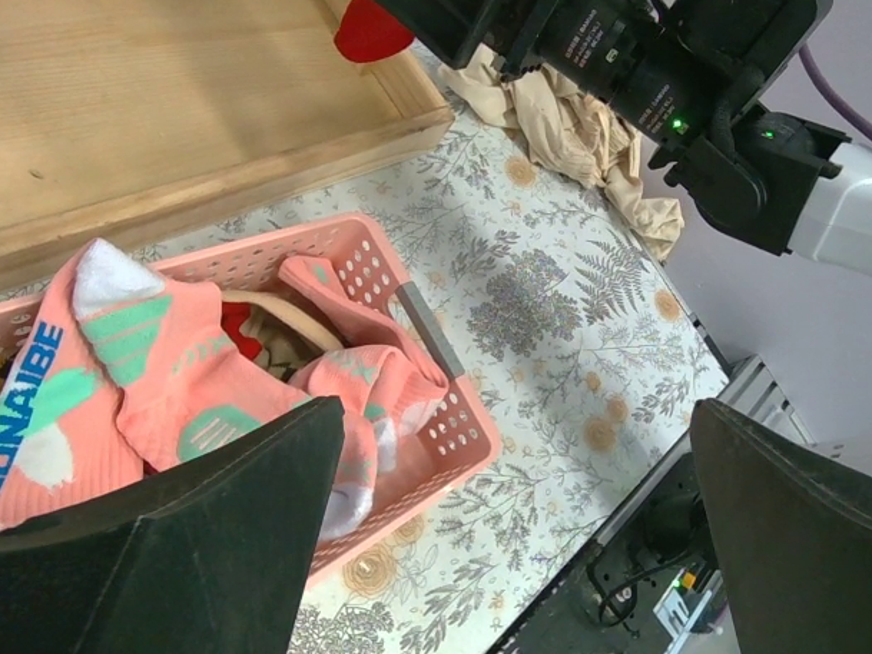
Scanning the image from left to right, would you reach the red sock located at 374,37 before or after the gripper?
Before.
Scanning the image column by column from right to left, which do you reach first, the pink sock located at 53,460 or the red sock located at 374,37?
The red sock.
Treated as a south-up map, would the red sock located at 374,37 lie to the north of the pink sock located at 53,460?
No.
